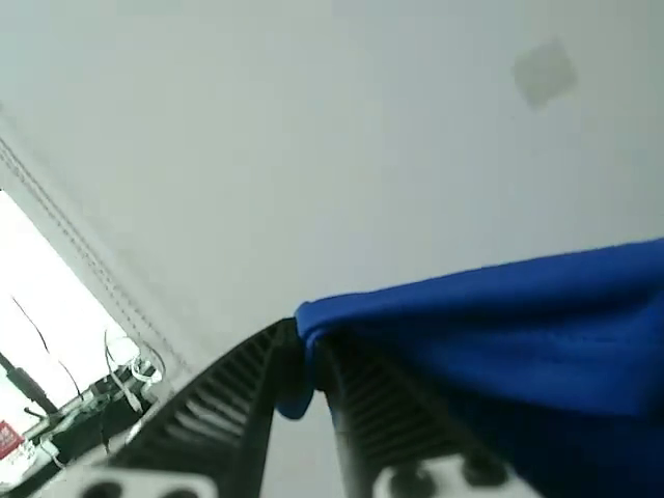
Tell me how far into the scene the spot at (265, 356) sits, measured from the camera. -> 113 millimetres
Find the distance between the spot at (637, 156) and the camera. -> 494 millimetres
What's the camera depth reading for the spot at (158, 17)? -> 596 millimetres
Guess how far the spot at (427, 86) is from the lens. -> 531 millimetres
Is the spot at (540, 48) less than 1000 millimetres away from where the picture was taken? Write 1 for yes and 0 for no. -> 1
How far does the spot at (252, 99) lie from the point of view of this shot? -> 576 millimetres
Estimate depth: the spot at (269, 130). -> 573 millimetres
